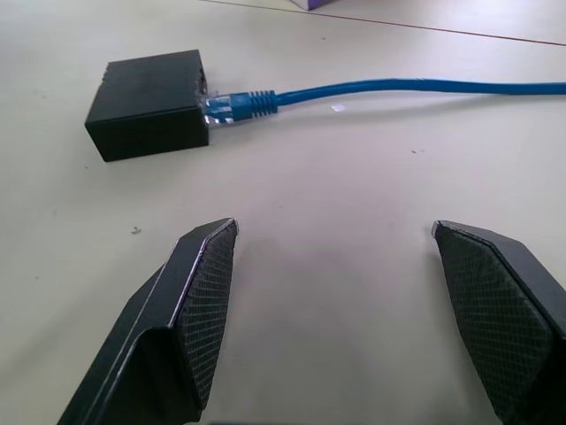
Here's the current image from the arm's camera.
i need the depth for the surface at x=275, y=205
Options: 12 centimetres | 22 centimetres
12 centimetres
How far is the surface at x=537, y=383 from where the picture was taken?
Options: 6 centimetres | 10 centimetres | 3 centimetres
6 centimetres
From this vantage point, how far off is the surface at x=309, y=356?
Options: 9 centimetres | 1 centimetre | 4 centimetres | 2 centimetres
9 centimetres
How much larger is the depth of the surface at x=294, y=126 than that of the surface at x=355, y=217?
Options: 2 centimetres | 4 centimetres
4 centimetres
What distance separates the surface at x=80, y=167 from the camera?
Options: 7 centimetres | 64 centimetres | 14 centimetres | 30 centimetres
14 centimetres
